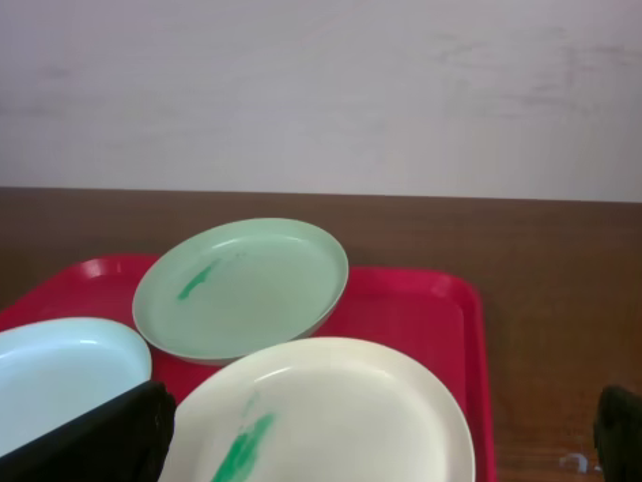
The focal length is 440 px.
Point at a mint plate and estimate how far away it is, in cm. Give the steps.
Position in the image: (240, 289)
Edge pixels: (135, 323), (345, 253)
Size in pixels = √((345 − 135)² + (323 − 253)²) = 221 px
Physical size ≈ 18.8 cm
Depth = focal length × physical size ÷ size in pixels = 440 × 18.8 ÷ 221 = 37.4 cm
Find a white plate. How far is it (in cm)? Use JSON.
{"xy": [324, 417], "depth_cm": 29.4}
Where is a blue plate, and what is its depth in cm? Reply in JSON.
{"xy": [31, 388], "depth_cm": 32.3}
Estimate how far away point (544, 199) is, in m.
0.59
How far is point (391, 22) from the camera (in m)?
0.52
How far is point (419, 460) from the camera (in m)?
0.26
